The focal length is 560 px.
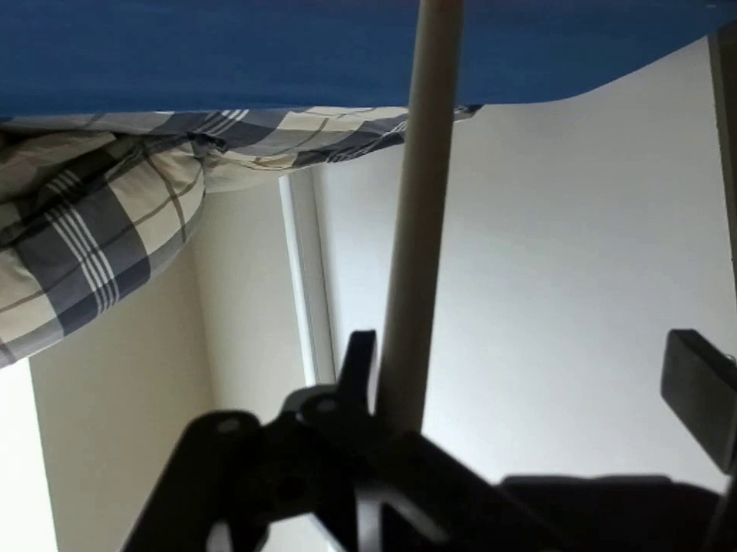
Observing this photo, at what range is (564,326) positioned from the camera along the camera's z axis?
1.030 metres

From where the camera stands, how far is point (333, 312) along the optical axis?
4.581 ft

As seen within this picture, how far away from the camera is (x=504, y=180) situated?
1.069 m

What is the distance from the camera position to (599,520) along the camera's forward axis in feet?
0.276

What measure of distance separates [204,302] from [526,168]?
1.043 metres

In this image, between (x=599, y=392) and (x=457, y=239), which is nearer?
(x=599, y=392)

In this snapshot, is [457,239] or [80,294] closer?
[80,294]

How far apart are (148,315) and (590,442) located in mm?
1151

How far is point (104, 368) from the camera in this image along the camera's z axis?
1.449 m

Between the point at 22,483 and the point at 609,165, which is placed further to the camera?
the point at 22,483

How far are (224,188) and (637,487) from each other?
4.015 ft

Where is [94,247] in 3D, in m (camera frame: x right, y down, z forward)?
(-0.397, -0.042, 0.861)

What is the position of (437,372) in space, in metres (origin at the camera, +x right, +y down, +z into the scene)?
(0.153, 0.211, 1.221)

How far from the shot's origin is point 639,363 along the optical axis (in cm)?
95.6

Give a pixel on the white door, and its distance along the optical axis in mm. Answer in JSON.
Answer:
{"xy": [576, 253], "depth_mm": 1001}

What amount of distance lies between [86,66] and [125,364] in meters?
1.082

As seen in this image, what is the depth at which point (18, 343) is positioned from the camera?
34.17 inches

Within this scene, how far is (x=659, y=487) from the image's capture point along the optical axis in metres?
0.091
